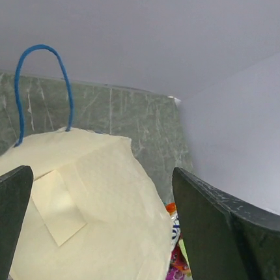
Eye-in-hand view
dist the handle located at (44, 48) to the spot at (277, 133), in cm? 71.4 cm
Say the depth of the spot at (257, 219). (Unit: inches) 3.0 in
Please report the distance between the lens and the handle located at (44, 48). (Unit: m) 0.525 m
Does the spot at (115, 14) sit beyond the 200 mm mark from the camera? Yes
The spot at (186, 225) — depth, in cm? 12.3 cm
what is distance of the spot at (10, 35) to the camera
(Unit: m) 0.465 m
